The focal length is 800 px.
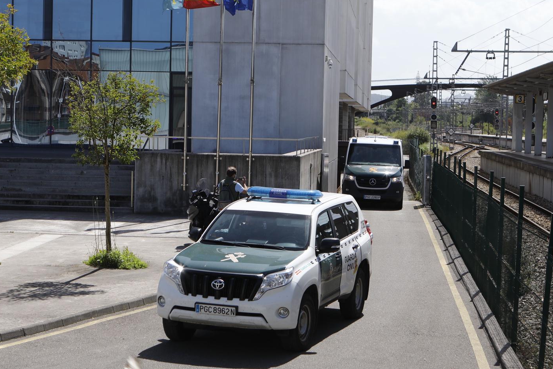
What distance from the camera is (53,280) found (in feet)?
43.7

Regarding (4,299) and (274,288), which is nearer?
(274,288)

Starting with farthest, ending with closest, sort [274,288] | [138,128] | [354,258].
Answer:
[138,128]
[354,258]
[274,288]

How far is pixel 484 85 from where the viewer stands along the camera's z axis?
184 ft

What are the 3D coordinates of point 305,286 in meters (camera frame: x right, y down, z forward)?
(0.34, 1.17, 9.12)

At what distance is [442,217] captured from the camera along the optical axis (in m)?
24.0

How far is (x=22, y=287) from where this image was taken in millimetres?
12609

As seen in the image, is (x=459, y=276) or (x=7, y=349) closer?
(x=7, y=349)

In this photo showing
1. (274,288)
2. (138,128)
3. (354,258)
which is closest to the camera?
(274,288)

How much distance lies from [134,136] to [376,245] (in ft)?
23.5

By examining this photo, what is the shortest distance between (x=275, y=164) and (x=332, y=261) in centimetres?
1365

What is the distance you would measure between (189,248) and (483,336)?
3.98 m

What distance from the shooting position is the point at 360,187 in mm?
28507

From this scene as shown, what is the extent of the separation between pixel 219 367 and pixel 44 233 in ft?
39.8

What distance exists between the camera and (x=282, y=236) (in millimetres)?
9963

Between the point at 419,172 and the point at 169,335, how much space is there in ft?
83.8

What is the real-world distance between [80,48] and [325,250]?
3072 centimetres

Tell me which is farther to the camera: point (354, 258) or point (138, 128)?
point (138, 128)

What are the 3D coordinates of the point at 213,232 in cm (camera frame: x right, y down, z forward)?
(-81, 61, 1019)

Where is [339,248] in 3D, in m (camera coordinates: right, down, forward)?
(0.77, 0.79, 9.76)

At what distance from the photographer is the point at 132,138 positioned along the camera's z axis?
1500cm

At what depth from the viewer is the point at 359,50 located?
58.2 meters

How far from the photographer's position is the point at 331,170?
36.9 m
